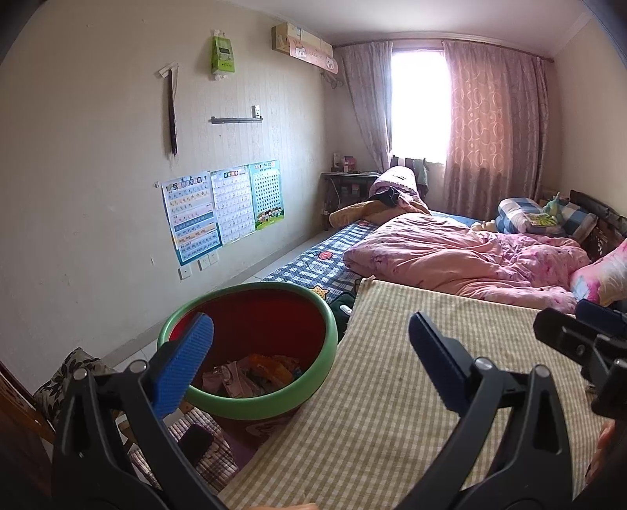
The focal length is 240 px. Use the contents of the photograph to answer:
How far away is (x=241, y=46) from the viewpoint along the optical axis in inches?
54.36

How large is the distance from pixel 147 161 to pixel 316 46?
76.96 inches

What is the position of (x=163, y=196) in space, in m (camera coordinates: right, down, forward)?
(-0.913, -0.306, 1.260)

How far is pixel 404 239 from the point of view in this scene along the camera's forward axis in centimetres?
109.0

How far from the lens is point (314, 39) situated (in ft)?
5.88

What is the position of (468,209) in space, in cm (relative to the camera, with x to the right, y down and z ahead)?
(175.4, -41.0, 229.1)

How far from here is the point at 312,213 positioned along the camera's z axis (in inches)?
107.38

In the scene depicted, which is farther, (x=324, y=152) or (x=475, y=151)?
(x=324, y=152)

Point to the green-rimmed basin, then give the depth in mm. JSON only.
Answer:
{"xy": [250, 349], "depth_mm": 413}

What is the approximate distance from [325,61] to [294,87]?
47.6 cm

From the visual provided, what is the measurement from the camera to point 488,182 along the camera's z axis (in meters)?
2.05

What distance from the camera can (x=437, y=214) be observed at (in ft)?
6.38

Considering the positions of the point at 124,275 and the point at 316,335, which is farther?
the point at 124,275

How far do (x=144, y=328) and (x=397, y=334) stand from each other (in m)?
1.58

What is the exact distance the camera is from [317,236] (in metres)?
2.81

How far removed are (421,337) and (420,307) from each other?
0.33 meters

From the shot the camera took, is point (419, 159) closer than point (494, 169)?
No

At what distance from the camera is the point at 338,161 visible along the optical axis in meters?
2.93
